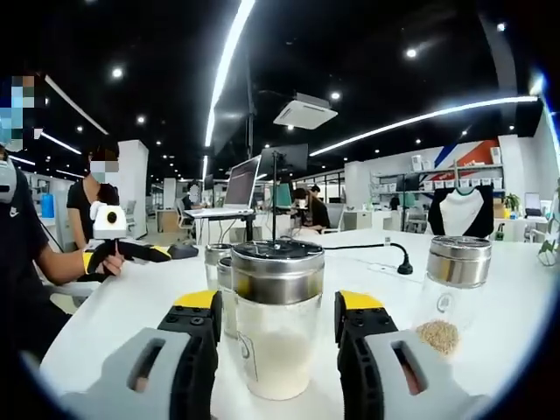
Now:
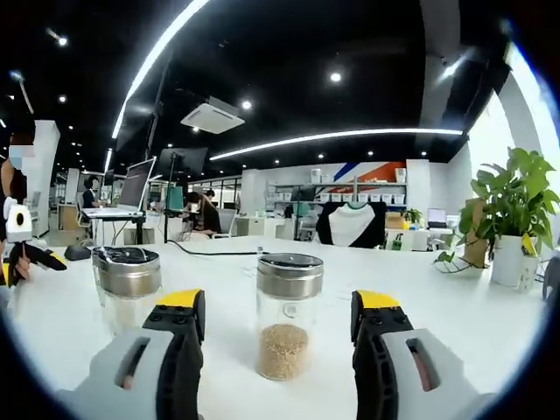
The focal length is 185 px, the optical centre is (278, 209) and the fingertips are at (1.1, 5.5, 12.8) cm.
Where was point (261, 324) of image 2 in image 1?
[415, 321]
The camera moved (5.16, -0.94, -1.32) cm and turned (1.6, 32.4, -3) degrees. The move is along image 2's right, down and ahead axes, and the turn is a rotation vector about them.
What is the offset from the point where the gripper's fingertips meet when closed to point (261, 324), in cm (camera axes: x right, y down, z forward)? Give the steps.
In image 1: (415, 321)
Lens distortion: too large to triangulate
Estimated depth ≈ 13.3 cm
Right of the camera ≈ -1.4 cm
Down from the camera ≈ 9.6 cm
Offset = (right, down, depth) - fingertips = (-1.4, 9.6, 13.3) - (1.1, 5.5, 12.8) = (-2.5, 4.1, 0.5) cm
Between the fingers? no
